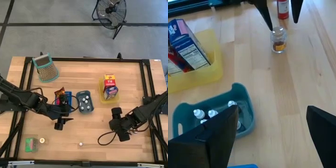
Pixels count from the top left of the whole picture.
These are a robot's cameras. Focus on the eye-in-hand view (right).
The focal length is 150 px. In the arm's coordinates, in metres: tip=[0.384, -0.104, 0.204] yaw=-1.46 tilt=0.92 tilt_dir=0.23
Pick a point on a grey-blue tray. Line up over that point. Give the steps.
Grey-blue tray: at (182, 112)
Going straight down, the gripper lands at: (280, 153)
Gap right in the picture ≈ -0.193 m
Gap up in the picture ≈ 0.075 m
Picture right, in the arm's axes = (cos(yaw), sin(yaw)) = (cos(-1.46), sin(-1.46)) = (0.111, -0.994)
Picture up, in the arm's axes = (-sin(yaw), cos(yaw)) = (0.994, 0.111)
Move = gap right × picture right + gap up × picture up = -0.193 × (0.111, -0.994) + 0.075 × (0.994, 0.111) = (0.053, 0.200) m
New position = tip + move = (0.384, -0.104) + (0.053, 0.200) = (0.437, 0.096) m
Length of the move = √(0.053² + 0.200²) = 0.207 m
Already lined up (within 0.02 m)? 0.207 ≥ 0.02, so no
